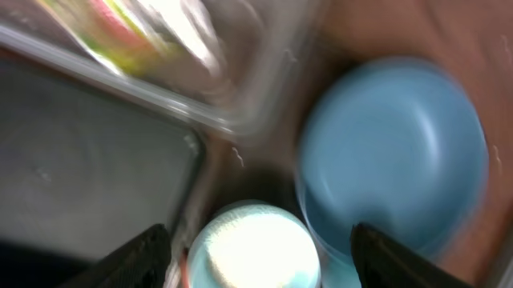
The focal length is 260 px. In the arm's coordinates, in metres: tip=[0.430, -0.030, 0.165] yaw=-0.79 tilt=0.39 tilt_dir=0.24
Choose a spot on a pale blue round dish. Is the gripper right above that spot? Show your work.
Pale blue round dish: at (393, 174)
Going straight down, the gripper lands at: (221, 157)
Offset right in the picture ≈ 0.197 m
Offset up in the picture ≈ -0.025 m
Picture right, in the arm's axes = (cos(yaw), sin(yaw)) = (cos(-0.79), sin(-0.79)) = (0.704, -0.710)
Picture up, in the arm's axes = (-sin(yaw), cos(yaw)) = (0.710, 0.704)
Move = offset right · picture right + offset up · picture up = 0.197 · (0.704, -0.710) + (-0.025) · (0.710, 0.704) = (0.121, -0.157) m
Target = tip + move = (0.430, -0.030) + (0.121, -0.157) = (0.551, -0.187) m
Distance to move = √(0.121² + (-0.157)²) = 0.198 m
Lined up (within 0.02 m)? 0.198 ≥ 0.02, so no
